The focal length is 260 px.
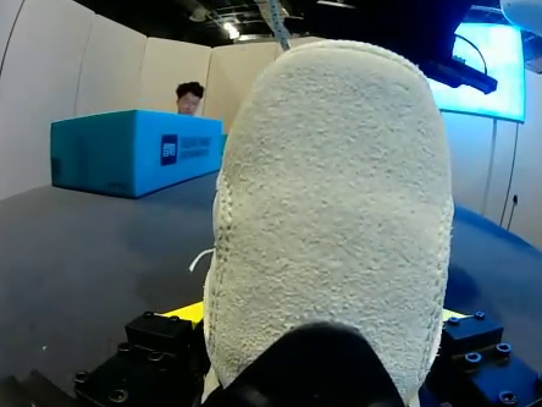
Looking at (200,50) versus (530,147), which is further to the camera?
(200,50)

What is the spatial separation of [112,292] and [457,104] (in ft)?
5.802

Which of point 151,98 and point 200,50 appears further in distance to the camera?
point 200,50

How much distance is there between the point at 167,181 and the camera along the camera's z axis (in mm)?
471

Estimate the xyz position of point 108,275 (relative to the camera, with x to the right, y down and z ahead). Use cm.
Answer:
(-13.2, 5.5, 16.9)

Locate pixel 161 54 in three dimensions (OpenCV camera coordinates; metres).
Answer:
(-1.208, -1.517, 2.201)

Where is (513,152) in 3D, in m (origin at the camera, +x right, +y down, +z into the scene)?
(2.079, -0.467, 1.474)

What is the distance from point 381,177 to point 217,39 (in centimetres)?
537.3

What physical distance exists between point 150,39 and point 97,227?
8.842 ft

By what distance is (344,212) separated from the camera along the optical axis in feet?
0.165

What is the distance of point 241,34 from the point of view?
4253mm

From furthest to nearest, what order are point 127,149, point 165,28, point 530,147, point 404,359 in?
point 165,28 → point 530,147 → point 127,149 → point 404,359

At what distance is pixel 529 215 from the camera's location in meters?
1.430

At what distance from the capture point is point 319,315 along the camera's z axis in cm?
4.9

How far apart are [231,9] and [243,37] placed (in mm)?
696

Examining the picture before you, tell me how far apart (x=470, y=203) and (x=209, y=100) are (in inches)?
109.75

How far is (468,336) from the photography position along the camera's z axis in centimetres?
5.0

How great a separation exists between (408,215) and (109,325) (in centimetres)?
16.2

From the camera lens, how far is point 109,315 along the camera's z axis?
0.127 m

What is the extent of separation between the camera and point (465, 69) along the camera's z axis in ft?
0.336

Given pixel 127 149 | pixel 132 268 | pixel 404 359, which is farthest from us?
pixel 127 149

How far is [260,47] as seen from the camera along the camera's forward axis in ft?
7.786

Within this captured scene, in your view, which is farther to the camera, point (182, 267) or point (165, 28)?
point (165, 28)
